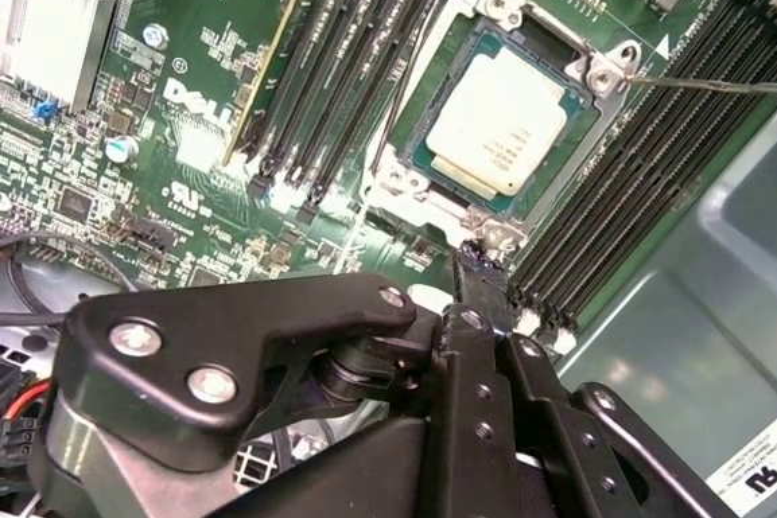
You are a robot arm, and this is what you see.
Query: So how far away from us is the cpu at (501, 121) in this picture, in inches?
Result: 7.7 inches
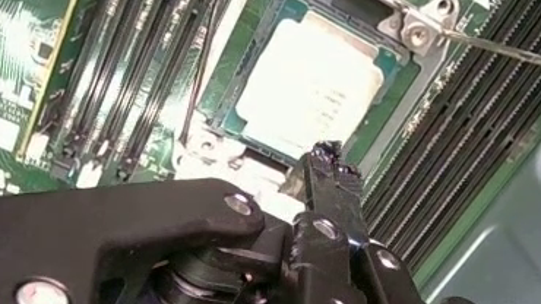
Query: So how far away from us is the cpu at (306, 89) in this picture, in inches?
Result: 8.0 inches
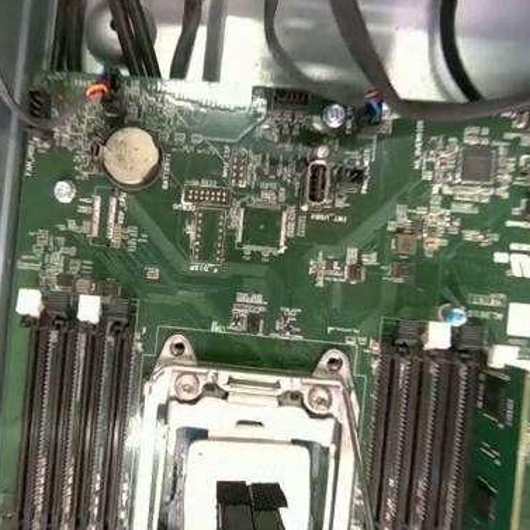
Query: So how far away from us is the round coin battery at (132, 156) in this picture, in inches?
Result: 7.7 inches
